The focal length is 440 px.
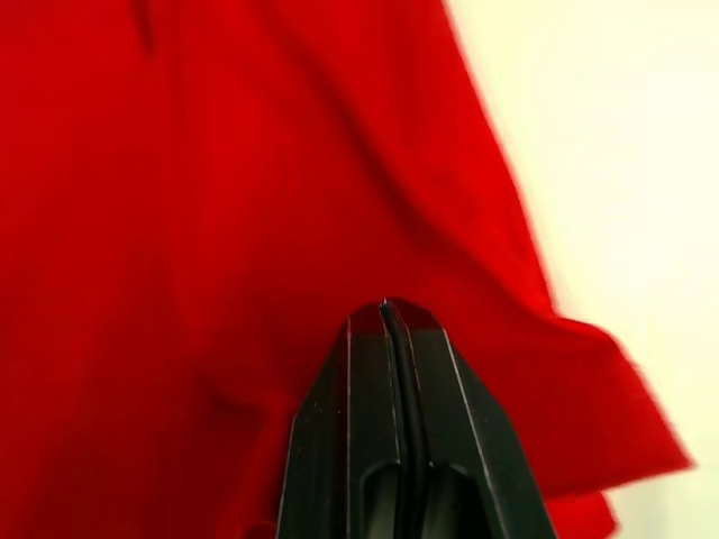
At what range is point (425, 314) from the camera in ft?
0.268

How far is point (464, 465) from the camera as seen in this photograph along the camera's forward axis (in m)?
0.055

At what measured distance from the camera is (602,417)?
8.7 centimetres

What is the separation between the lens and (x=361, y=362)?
0.223 feet

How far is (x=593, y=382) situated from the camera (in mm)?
90

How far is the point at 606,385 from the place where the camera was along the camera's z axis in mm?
90

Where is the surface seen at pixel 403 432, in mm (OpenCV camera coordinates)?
(6, 23, 59)

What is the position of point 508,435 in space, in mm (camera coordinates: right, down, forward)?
(20, 23, 60)

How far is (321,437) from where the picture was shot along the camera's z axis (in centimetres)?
5.9

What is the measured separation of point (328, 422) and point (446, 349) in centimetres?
2.3

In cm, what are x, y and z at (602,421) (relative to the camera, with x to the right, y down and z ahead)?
(4.8, 3.1, 8.7)

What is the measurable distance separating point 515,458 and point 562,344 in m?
0.044

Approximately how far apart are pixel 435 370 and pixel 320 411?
0.059 feet

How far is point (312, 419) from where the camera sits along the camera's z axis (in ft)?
0.205

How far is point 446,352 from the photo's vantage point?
7.1 centimetres

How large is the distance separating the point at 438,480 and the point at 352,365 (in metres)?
0.020
